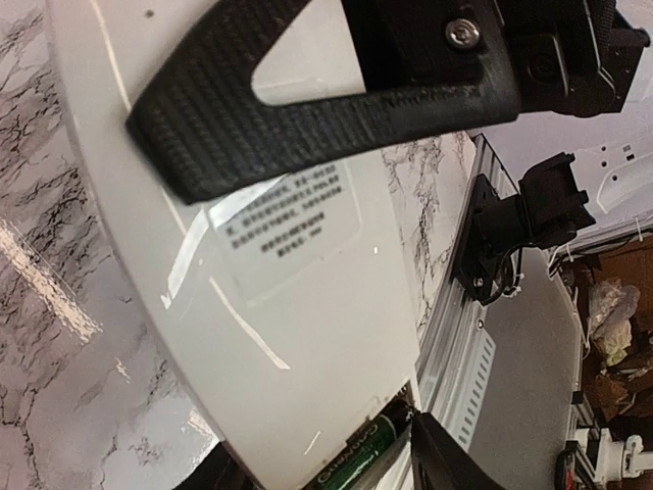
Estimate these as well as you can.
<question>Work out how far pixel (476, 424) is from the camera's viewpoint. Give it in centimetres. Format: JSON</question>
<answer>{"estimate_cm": 31.6}</answer>
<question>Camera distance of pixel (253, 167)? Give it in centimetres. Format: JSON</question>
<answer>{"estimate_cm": 4.2}</answer>
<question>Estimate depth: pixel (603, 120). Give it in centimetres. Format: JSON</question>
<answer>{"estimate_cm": 41.4}</answer>
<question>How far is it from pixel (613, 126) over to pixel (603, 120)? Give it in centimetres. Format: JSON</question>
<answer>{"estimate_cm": 2.0}</answer>
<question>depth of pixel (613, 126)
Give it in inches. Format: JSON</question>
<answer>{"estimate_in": 16.0}</answer>
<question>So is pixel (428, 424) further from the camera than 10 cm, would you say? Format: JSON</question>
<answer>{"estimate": false}</answer>
